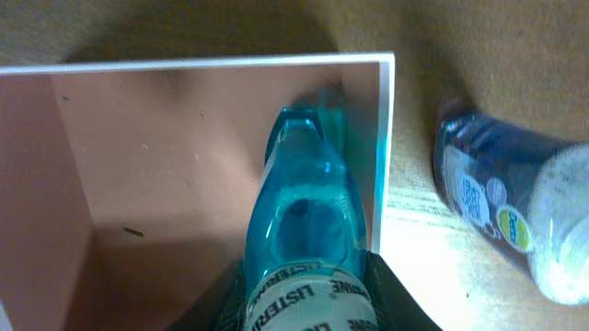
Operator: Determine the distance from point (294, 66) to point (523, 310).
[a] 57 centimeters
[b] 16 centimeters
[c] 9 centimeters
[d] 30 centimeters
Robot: [d] 30 centimeters
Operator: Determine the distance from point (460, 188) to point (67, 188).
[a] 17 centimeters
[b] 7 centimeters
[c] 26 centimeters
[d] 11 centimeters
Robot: [c] 26 centimeters
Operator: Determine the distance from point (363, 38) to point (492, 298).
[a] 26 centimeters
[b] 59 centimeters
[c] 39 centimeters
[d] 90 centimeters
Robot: [a] 26 centimeters
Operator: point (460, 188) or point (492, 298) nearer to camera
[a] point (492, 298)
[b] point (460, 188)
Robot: [b] point (460, 188)
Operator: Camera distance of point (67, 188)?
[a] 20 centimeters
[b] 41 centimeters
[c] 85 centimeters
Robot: [a] 20 centimeters
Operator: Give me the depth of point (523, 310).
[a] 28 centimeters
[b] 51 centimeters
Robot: [a] 28 centimeters
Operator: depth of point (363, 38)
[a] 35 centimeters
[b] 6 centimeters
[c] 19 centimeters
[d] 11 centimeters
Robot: [c] 19 centimeters
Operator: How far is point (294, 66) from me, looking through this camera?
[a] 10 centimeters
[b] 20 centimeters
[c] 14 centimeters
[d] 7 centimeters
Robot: [b] 20 centimeters
